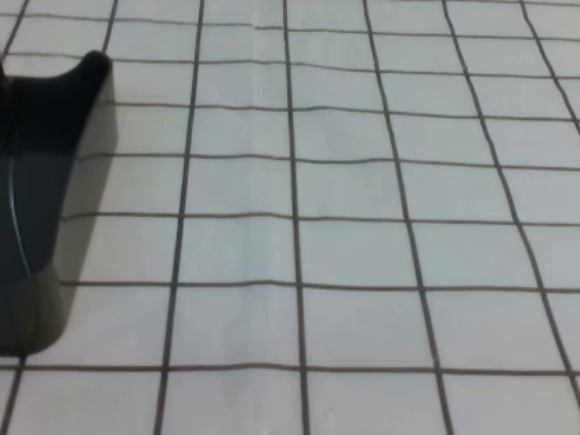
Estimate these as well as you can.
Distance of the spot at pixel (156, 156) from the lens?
38.5 centimetres
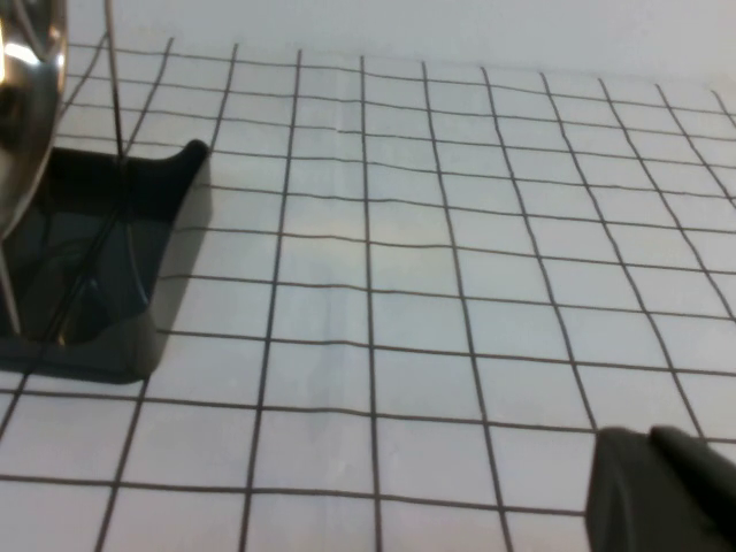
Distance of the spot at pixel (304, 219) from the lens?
40.0 centimetres
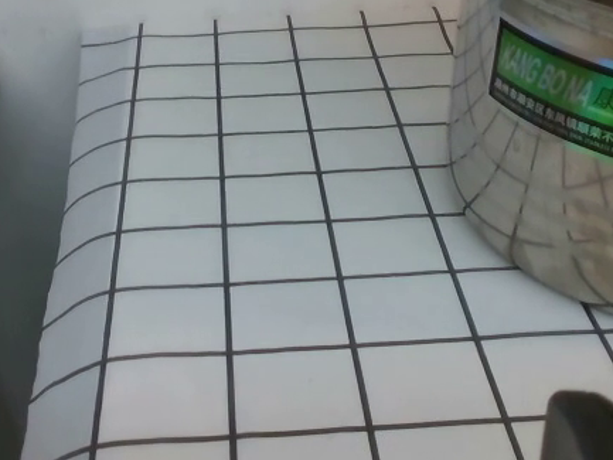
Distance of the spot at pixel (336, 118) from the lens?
50.7 centimetres
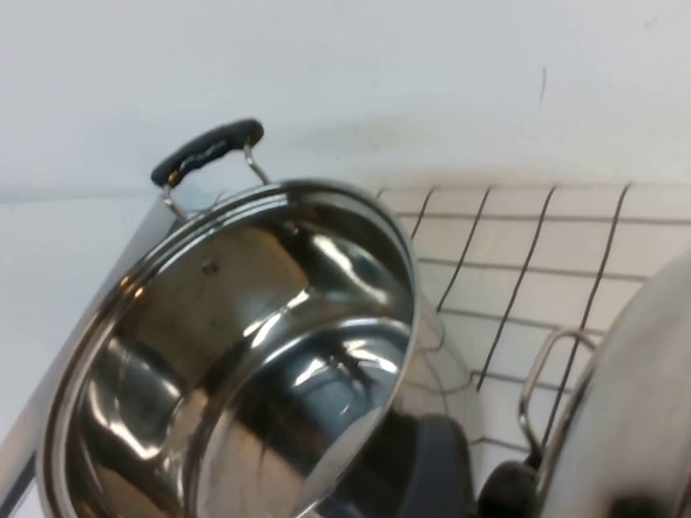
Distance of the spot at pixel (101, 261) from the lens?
74.9 centimetres
